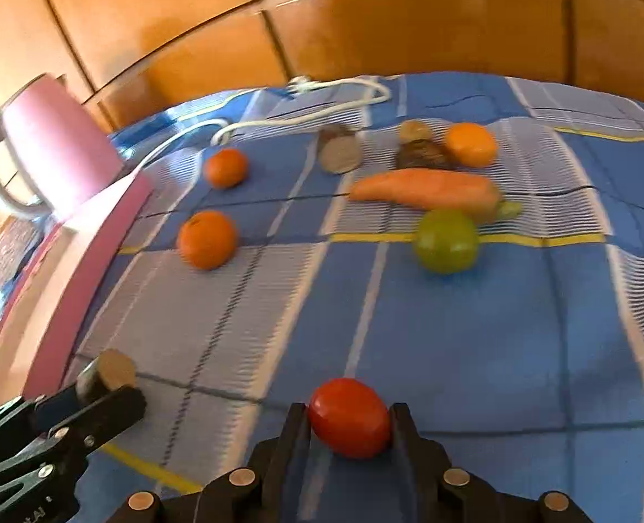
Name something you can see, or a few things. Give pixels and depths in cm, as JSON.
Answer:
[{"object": "red tomato", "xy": [350, 415], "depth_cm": 9.9}]

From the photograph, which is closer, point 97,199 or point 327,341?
point 327,341

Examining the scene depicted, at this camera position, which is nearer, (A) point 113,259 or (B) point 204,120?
(A) point 113,259

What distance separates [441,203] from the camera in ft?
0.573

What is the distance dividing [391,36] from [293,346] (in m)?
0.408

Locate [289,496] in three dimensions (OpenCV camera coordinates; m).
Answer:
(-0.009, 0.058, 0.070)

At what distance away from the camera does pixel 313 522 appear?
9.1cm

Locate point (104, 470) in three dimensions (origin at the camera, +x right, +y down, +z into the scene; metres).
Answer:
(-0.121, 0.104, 0.127)

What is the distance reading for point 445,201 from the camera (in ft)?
0.564

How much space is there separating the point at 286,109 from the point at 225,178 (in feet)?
0.480

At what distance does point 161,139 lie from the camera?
51.6cm

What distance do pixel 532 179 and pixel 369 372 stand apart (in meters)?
0.169

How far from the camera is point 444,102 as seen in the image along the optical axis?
29.6 centimetres

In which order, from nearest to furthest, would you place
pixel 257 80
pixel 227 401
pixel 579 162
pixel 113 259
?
1. pixel 227 401
2. pixel 579 162
3. pixel 113 259
4. pixel 257 80

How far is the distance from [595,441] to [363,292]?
0.125 metres

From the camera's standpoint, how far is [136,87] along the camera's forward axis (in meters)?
0.479

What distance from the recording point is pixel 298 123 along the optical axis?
323 millimetres

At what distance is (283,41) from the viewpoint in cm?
40.3
